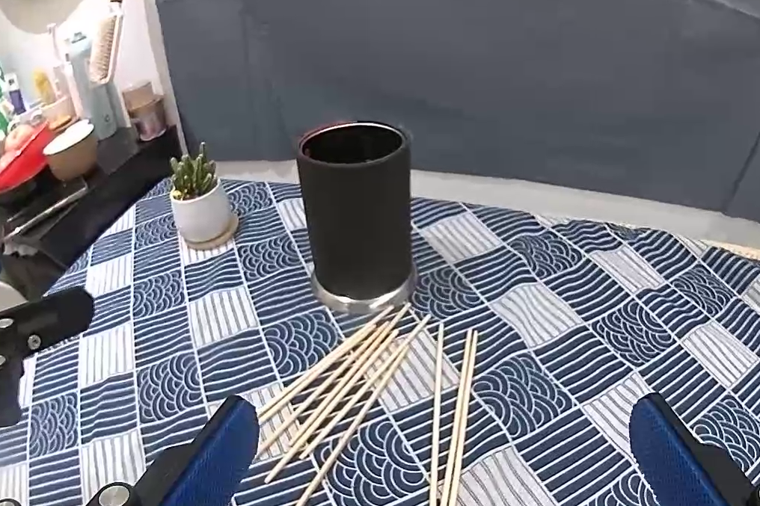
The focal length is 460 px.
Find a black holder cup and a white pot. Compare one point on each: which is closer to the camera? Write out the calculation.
Black holder cup: at (354, 170), depth ≈ 37.8 cm
White pot: at (204, 217), depth ≈ 52.5 cm
Comparison: 37.8 < 52.5
Answer: black holder cup
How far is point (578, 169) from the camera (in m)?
0.633
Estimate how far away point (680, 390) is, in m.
0.391
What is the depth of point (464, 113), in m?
0.617
